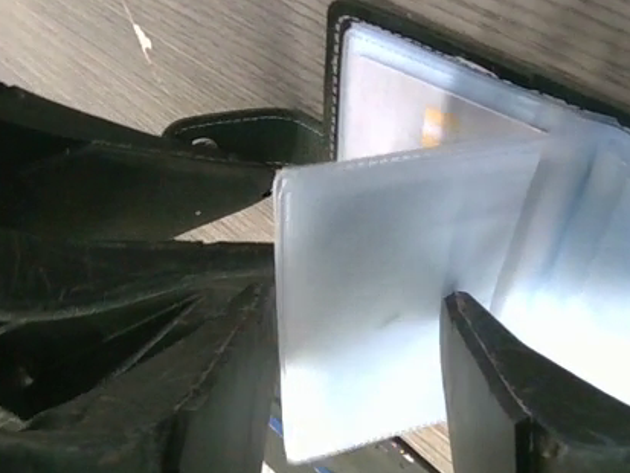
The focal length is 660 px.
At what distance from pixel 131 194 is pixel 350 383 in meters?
0.082

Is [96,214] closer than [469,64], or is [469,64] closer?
[469,64]

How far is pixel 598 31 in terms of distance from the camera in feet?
0.394

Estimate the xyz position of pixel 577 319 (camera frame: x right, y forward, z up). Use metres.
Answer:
(0.058, 0.142, -0.018)

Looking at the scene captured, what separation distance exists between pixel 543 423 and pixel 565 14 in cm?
8.6

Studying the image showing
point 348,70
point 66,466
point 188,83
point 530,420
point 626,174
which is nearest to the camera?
point 66,466

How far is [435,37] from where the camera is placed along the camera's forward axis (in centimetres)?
14.8

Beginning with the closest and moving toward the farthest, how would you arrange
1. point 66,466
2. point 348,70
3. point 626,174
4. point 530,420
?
point 66,466
point 530,420
point 626,174
point 348,70

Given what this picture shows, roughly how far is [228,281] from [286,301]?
0.040 meters

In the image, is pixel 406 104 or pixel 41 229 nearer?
pixel 406 104

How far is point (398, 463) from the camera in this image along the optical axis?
0.837ft

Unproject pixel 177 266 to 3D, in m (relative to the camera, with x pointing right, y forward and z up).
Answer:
(-0.031, 0.156, -0.007)

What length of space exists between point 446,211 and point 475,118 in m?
0.031

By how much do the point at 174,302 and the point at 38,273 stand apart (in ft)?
0.133

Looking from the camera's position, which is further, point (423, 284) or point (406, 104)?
point (406, 104)

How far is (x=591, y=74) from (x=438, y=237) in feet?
0.145

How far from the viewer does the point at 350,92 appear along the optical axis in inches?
6.71

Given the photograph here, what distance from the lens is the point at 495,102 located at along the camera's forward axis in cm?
13.9

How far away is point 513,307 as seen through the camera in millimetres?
151

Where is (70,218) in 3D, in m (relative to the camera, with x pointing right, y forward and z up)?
(-0.065, 0.184, 0.005)

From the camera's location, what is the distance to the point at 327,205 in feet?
0.397

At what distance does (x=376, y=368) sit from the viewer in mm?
147

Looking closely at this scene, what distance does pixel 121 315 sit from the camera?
160mm
